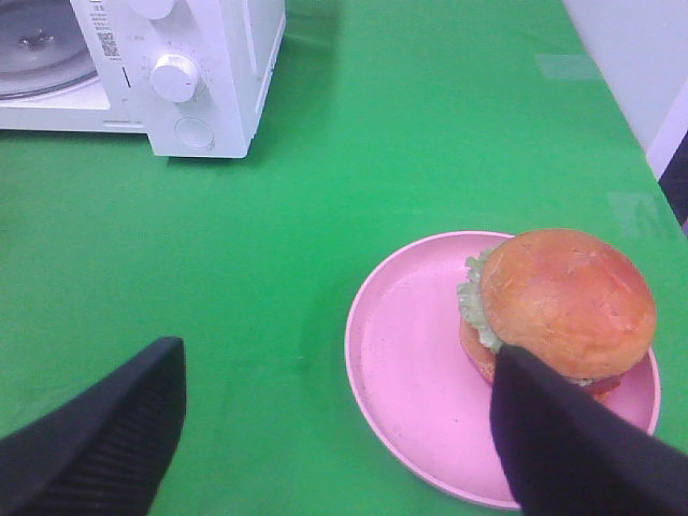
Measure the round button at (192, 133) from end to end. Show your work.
True size: about 3.5 cm
Edge pixels: (175, 133), (213, 133)
Size in pixels = 213 - 175 = 38 px
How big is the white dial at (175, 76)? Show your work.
True size: about 3.7 cm
Edge pixels: (165, 98), (185, 57)
Size in pixels = sqrt((185 - 165)^2 + (98 - 57)^2) = 46 px
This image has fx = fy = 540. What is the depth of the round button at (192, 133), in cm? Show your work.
Distance = focal length * true size / size in pixels = 540 * 3.5 / 38 = 49.7 cm
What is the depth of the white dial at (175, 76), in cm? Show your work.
Distance = focal length * true size / size in pixels = 540 * 3.7 / 46 = 43.4 cm
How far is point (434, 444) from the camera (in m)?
0.34
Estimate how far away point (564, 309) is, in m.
0.30
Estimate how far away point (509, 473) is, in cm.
11.2
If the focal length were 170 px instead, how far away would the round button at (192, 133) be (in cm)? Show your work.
Distance = focal length * true size / size in pixels = 170 * 3.5 / 38 = 15.7 cm
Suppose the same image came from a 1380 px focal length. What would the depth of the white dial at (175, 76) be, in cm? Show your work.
Distance = focal length * true size / size in pixels = 1380 * 3.7 / 46 = 111.0 cm
